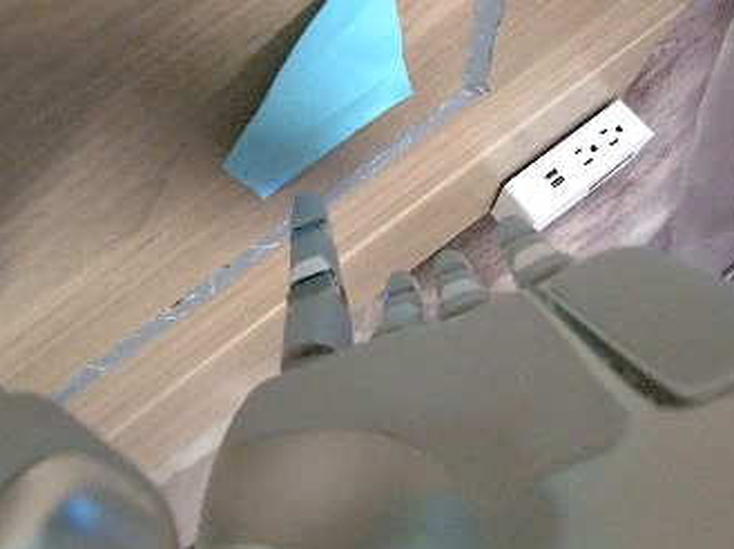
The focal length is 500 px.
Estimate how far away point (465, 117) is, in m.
0.291
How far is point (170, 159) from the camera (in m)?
0.161
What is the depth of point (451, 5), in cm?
19.0
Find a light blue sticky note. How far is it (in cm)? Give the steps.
Pixel: (342, 81)
Opposite edges: (259, 192), (396, 10)
Size in the image = sqrt((396 - 259)^2 + (192 - 10)^2) = 228 px
Real size: about 8.4 cm
Depth = focal length * real size / size in the image = 500 * 8.4 / 228 = 18.4 cm
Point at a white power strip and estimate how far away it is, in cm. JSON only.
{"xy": [556, 181], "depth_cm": 46.7}
